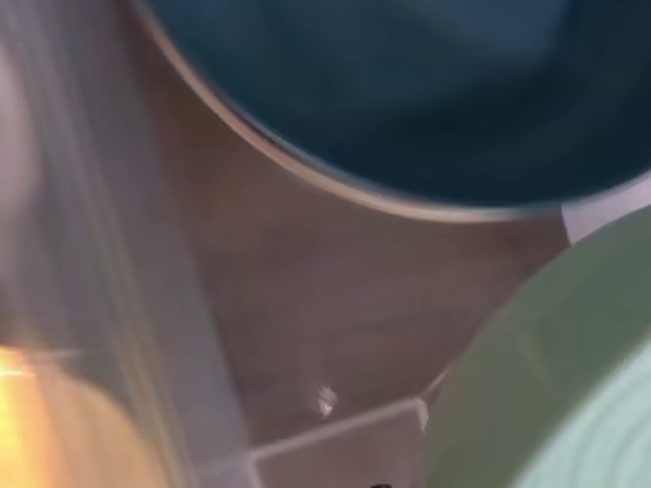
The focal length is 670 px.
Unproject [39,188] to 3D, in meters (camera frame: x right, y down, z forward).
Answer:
(-0.100, -0.019, 0.251)

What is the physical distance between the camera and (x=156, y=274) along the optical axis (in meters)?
0.252

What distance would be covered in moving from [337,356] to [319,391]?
15 mm

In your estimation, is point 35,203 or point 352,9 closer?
point 352,9

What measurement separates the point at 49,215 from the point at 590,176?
0.610 ft

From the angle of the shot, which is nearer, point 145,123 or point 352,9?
point 352,9

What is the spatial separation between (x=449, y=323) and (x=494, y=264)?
3.0 centimetres

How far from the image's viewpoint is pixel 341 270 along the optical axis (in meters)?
0.256

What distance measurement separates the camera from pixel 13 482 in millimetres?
246

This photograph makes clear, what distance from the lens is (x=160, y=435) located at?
249 mm

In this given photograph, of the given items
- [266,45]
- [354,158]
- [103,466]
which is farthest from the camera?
[103,466]

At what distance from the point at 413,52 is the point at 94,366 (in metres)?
0.159

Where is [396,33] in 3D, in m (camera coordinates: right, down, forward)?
(0.025, -0.072, 0.230)

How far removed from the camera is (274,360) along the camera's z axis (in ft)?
0.831

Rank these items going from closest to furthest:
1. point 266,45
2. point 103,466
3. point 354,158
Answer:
point 354,158 < point 266,45 < point 103,466

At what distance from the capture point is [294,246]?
0.839ft

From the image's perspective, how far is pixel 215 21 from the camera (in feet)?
0.676

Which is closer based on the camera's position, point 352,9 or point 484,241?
point 352,9

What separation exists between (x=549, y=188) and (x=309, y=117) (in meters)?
0.076

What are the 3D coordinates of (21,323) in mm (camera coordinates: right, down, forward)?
(-106, 29, 249)

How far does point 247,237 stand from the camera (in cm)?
25.5

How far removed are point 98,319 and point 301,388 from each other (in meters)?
0.077

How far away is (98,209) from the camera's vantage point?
0.252 m
